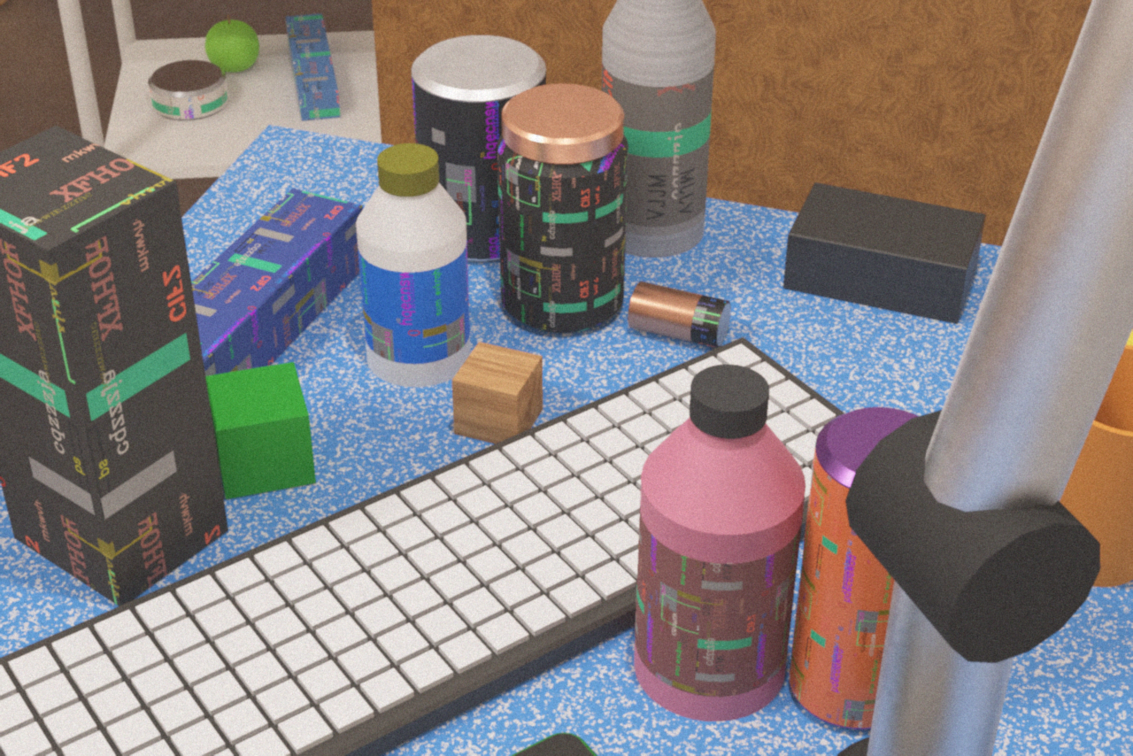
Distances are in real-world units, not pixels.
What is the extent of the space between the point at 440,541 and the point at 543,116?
23.4cm

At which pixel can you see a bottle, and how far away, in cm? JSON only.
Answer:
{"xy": [718, 553], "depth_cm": 67.9}

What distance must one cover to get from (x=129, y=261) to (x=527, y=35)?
0.615m

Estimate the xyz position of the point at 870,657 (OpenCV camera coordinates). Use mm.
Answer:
(121, 111, 701)

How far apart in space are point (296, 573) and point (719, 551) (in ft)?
0.678

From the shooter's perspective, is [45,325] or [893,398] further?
[893,398]

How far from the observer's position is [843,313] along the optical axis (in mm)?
972

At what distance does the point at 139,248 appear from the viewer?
711 millimetres

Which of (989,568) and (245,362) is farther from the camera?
(245,362)

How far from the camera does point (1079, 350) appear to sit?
1.690 ft

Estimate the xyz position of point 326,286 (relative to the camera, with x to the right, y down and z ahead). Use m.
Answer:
(-0.132, -0.050, 0.968)

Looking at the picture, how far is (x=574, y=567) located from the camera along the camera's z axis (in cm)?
78.8

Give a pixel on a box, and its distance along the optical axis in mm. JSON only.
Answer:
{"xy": [101, 368], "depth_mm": 720}

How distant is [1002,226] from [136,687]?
0.745m

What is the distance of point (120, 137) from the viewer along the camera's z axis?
1904mm

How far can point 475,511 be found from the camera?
81.5 cm

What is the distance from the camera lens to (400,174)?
0.856 meters

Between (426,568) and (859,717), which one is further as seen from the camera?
(426,568)

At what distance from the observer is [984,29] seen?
1.164 metres
